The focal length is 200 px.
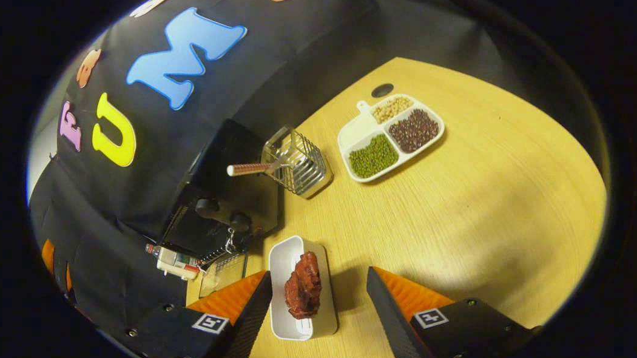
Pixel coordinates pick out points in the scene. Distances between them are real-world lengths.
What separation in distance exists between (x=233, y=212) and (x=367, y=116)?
0.927ft

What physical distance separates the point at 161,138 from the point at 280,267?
0.63 meters

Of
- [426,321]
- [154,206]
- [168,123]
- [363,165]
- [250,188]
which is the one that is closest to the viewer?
[426,321]

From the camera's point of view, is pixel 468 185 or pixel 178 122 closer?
pixel 468 185

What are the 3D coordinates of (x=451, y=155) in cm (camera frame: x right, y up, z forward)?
(15.2, 3.3, 18.4)

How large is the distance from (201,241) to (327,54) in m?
0.62

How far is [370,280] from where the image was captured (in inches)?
5.17

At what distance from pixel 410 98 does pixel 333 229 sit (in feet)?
0.82

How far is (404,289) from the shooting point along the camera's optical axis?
0.10 meters

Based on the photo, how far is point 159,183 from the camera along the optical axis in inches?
23.22

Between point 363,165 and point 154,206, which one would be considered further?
point 154,206

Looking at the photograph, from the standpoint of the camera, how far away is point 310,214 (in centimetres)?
30.4

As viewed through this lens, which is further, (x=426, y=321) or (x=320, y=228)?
(x=320, y=228)

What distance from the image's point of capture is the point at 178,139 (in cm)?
51.7

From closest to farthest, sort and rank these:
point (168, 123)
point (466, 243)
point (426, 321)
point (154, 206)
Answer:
point (426, 321)
point (466, 243)
point (168, 123)
point (154, 206)

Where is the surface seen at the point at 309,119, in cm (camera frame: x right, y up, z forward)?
(-2.3, 18.2, 50.4)

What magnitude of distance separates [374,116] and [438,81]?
15.2 cm

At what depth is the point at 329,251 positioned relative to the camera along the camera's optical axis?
9.28 inches

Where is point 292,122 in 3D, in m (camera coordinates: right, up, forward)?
(-0.073, 0.180, 0.524)

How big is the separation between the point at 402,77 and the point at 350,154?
234 mm

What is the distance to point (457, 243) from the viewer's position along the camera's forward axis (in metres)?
0.14

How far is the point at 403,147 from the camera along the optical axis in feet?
0.74

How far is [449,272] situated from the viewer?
0.12 m
